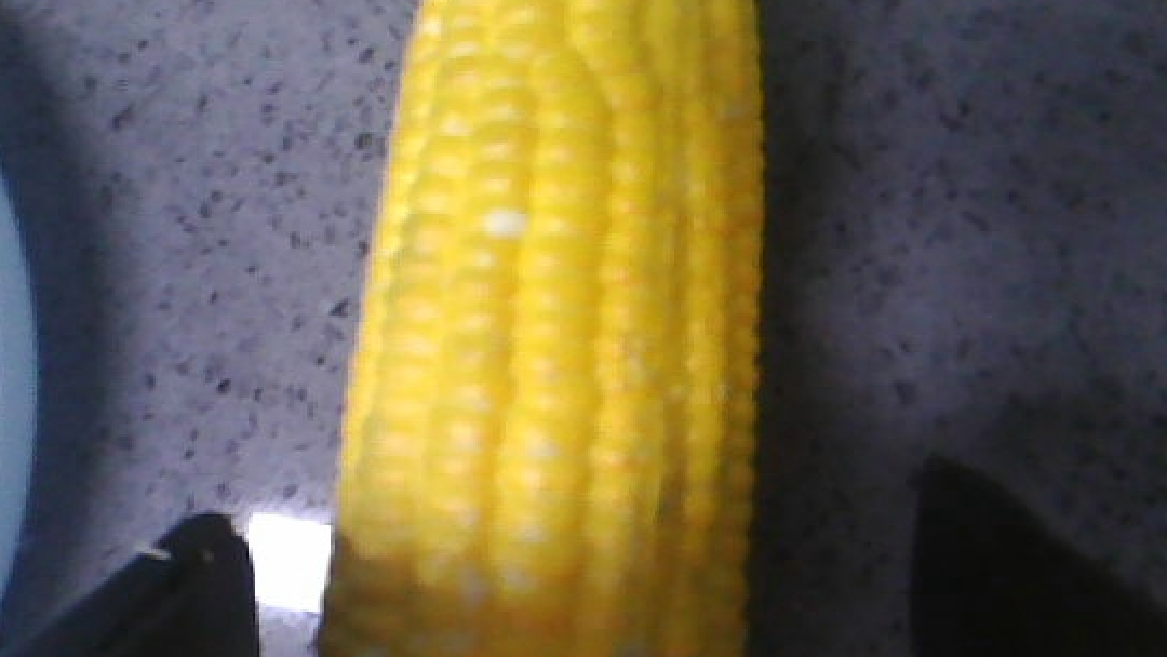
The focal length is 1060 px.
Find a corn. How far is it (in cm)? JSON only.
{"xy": [530, 640], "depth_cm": 10.3}
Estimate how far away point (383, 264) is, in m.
0.119
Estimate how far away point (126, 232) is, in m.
0.174
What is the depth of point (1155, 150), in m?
0.142
